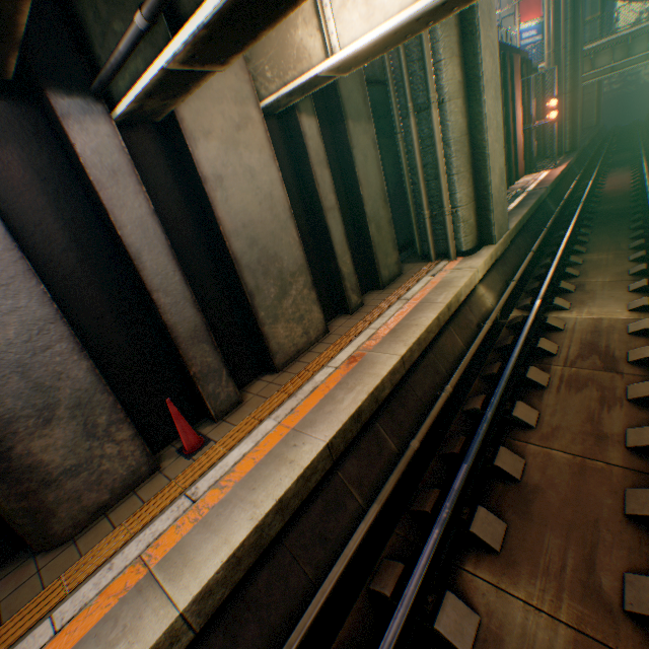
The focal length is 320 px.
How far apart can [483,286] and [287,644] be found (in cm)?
783

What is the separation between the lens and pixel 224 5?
2340 mm

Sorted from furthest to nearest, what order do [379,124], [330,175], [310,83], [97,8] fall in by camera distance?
1. [379,124]
2. [330,175]
3. [310,83]
4. [97,8]

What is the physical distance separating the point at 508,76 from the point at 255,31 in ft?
61.0

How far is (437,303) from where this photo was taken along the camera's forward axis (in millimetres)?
6648

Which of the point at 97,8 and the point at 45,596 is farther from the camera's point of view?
the point at 97,8

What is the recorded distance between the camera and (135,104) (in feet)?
11.9

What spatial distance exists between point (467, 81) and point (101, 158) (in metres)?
8.19

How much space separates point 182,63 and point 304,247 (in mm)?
3880

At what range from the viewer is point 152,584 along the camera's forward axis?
116 inches

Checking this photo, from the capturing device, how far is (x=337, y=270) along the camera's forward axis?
6984 millimetres

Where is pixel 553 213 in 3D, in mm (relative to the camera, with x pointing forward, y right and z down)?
(14297, 10075, -4892)

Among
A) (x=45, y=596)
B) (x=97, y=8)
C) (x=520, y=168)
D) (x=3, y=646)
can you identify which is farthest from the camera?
(x=520, y=168)

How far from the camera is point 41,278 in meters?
3.63

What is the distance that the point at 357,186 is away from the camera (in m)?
7.35

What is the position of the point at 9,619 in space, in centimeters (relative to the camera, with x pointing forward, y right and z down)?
(301, -292, 273)

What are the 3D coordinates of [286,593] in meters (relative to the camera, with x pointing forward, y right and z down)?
(3.36, -0.39, 2.78)

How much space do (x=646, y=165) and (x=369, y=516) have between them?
24704mm

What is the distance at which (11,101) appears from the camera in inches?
133

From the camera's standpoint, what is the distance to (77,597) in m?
3.02

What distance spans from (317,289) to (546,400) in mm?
4562

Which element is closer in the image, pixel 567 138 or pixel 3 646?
pixel 3 646

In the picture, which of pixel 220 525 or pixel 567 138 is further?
pixel 567 138
